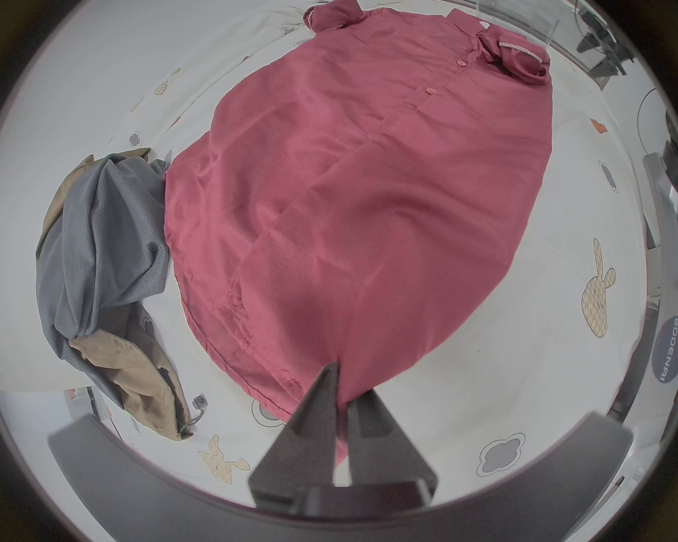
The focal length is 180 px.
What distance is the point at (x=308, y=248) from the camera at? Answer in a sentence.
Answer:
The camera is 5 inches from the point at (x=308, y=248).
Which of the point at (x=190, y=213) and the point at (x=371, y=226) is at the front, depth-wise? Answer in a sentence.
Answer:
It looks like the point at (x=371, y=226) is nearer.
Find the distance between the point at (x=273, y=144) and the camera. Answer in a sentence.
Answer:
The point at (x=273, y=144) sits about 5 inches away.
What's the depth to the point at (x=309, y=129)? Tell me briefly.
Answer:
Looks like 5 inches.
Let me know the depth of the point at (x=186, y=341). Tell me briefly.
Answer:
5 inches or so.
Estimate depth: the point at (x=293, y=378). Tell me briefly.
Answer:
4 inches, roughly.
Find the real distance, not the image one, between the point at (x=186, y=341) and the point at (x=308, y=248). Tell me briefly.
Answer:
About 6 inches apart.
